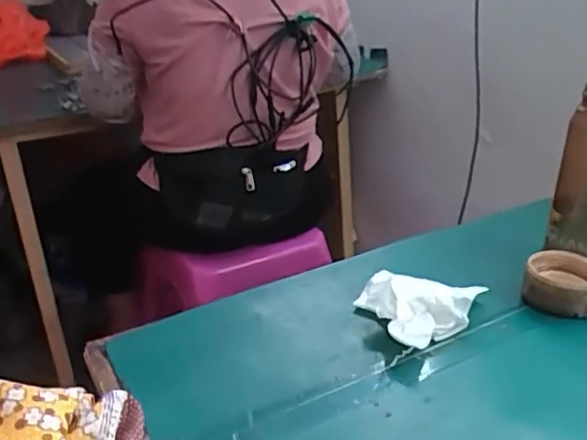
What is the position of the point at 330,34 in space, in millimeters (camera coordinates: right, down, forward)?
(55, -276, 917)

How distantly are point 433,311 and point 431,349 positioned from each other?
0.114 ft

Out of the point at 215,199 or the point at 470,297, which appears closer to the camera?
the point at 470,297

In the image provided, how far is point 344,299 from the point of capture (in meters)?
0.574

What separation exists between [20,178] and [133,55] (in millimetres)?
466

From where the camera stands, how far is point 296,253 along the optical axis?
44.54 inches

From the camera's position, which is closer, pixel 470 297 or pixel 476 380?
pixel 476 380

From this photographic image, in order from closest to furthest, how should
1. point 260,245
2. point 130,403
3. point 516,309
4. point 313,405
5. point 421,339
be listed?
point 130,403 → point 313,405 → point 421,339 → point 516,309 → point 260,245

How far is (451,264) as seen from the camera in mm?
631

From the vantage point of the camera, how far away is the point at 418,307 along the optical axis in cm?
53.4

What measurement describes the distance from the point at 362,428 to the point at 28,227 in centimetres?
102.6

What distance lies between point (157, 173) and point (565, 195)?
0.634 m

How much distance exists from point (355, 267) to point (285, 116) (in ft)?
1.374

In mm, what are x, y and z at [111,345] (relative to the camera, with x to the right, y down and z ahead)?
(-153, 105, 514)

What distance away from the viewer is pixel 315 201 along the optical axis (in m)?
1.143

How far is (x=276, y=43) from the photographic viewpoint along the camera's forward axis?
2.861 feet

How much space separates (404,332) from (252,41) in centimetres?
51.5

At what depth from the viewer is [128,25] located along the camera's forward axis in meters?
0.807

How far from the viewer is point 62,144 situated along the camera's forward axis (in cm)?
106.3

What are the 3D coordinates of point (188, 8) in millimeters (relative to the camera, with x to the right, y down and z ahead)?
(-129, -259, 749)

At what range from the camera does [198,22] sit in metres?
0.781

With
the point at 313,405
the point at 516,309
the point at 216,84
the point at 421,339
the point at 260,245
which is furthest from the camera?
the point at 260,245

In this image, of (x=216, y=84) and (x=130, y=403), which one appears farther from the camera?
(x=216, y=84)
